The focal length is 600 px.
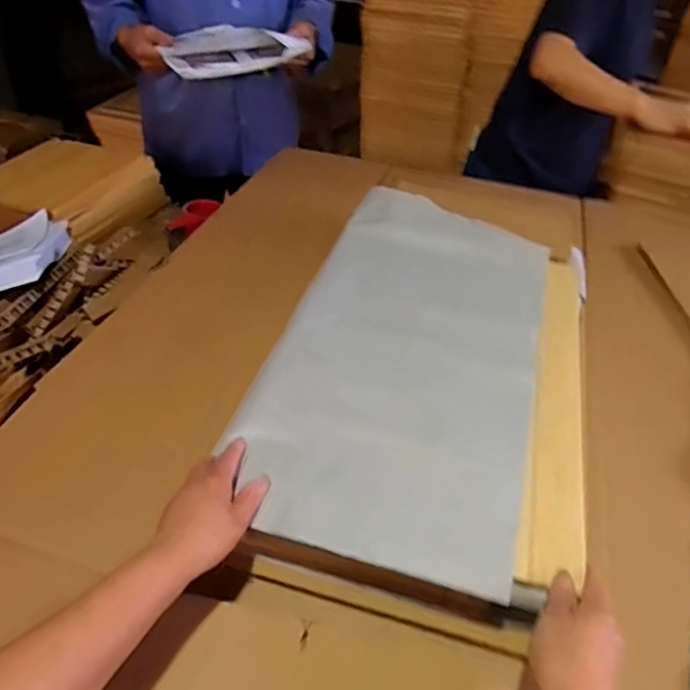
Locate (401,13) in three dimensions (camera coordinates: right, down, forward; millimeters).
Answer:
(172, -1010, 1828)

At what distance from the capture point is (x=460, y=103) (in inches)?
76.35

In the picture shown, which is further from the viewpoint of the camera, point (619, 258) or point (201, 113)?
point (201, 113)

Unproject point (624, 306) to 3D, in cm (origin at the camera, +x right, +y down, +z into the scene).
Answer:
(42.9, -6.0, 92.8)

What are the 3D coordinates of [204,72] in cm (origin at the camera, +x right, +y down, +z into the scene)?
(-28.8, -56.0, 123.1)

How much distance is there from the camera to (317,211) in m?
1.282

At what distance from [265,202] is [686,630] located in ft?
3.268

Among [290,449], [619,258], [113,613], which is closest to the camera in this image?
[113,613]

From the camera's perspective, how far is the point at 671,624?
0.564 meters

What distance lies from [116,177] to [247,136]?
1.220 feet

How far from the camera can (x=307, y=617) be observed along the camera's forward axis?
1.759 feet

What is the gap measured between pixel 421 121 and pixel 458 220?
4.006 feet

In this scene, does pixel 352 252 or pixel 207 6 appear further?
pixel 207 6

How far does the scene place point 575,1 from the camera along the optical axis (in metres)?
1.253

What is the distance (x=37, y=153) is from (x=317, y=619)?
1.216 meters

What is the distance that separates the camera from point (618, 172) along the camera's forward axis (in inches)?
75.09

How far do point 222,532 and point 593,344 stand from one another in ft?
1.998

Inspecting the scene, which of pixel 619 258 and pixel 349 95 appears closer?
pixel 619 258

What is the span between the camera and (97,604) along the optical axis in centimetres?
40.7

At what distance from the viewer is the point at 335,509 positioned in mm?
580

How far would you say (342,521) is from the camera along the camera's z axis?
57.3cm

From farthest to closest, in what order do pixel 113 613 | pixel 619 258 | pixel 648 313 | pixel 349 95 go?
pixel 349 95, pixel 619 258, pixel 648 313, pixel 113 613

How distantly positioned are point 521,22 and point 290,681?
1.828 metres
